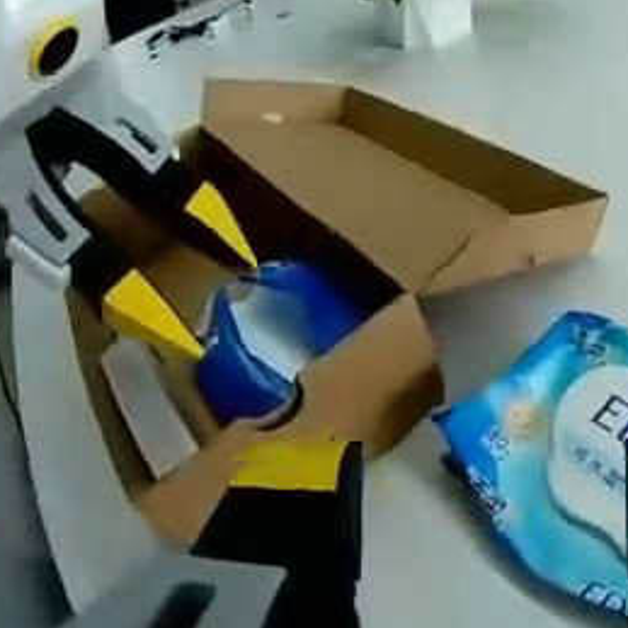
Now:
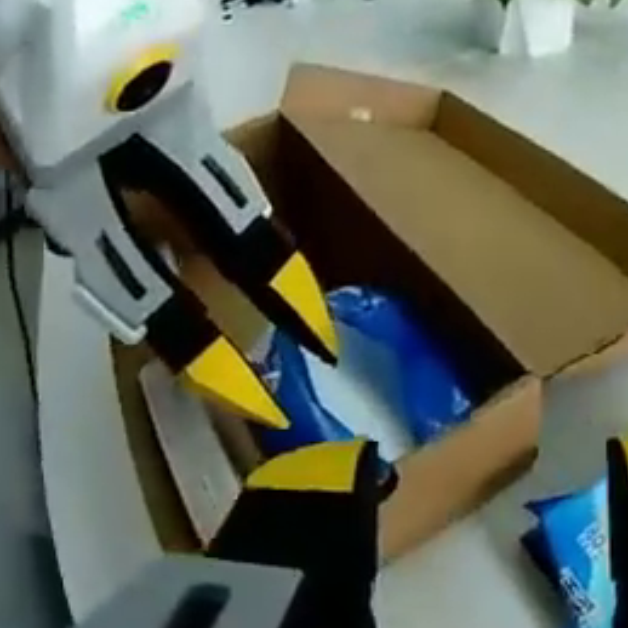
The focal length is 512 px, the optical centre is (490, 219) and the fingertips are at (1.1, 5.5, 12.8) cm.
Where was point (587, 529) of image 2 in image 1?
[489, 432]
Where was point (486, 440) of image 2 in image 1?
[381, 357]
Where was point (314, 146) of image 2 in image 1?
[231, 149]
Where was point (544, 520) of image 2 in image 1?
[446, 426]
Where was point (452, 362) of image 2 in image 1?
[354, 302]
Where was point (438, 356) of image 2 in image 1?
[342, 299]
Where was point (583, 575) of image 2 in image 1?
[490, 474]
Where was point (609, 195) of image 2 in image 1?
[497, 150]
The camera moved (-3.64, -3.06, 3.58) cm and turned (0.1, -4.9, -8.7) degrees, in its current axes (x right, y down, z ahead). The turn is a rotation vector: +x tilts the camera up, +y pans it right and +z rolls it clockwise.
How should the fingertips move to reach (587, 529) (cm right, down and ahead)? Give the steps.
Same point in image 1: (489, 432)
Lens distortion: too large to triangulate
Depth by eye ≈ 17.5 cm
Right of the camera ≈ 3.9 cm
Down from the camera ≈ 12.4 cm
From the fingertips = (right, down, depth) - fingertips = (3.9, 12.4, 17.5) - (1.1, 5.5, 12.8) = (2.8, 6.9, 4.7) cm
Would the fingertips close on that exact spot? no
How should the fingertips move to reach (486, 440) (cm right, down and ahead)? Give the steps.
Same point in image 1: (381, 357)
Lens distortion: too large to triangulate
Depth by eye ≈ 17.8 cm
Right of the camera ≈ -0.2 cm
Down from the camera ≈ 8.2 cm
From the fingertips = (right, down, depth) - fingertips = (-0.2, 8.2, 17.8) - (1.1, 5.5, 12.8) = (-1.3, 2.7, 5.0) cm
Would the fingertips close on that exact spot? no
